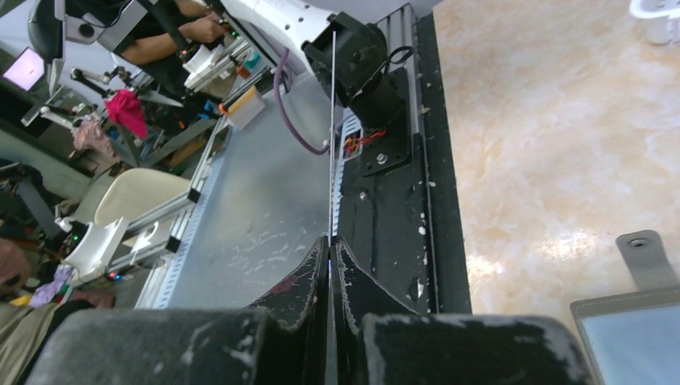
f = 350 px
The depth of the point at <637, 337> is 20.7 cm.
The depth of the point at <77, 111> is 290.7 cm.
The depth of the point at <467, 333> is 3.2 cm.
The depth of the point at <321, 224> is 45.3 cm.
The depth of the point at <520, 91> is 37.8 cm.
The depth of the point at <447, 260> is 32.6 cm.
